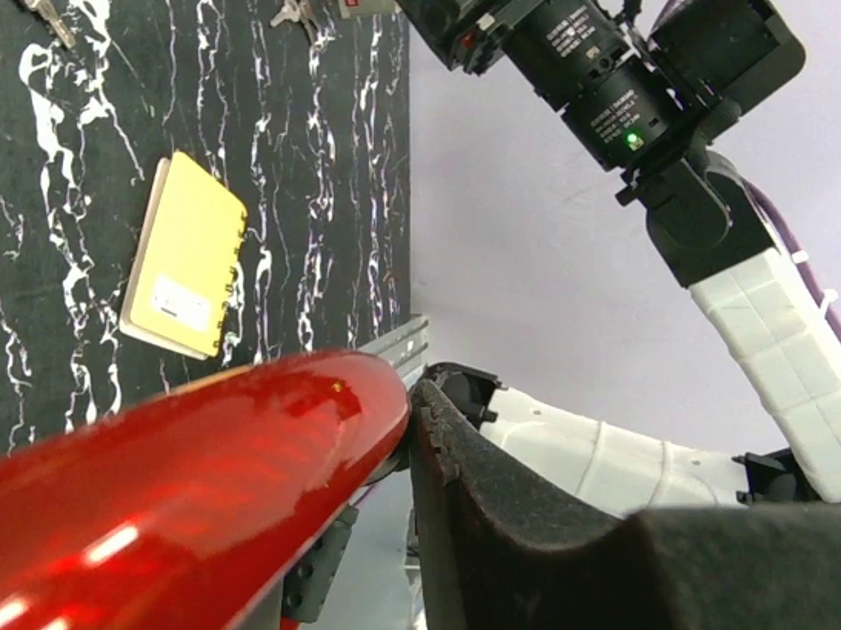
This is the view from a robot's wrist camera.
### How far does the yellow notebook seen at (194,223) extend at its longest?
(A) 43.9 cm
(B) 87.7 cm
(C) 11.0 cm
(D) 22.0 cm
(C) 11.0 cm

### How far into the scene is the yellow notebook seen at (194,223), counting from the camera?
(A) 39.9 cm
(B) 62.7 cm
(C) 25.4 cm
(A) 39.9 cm

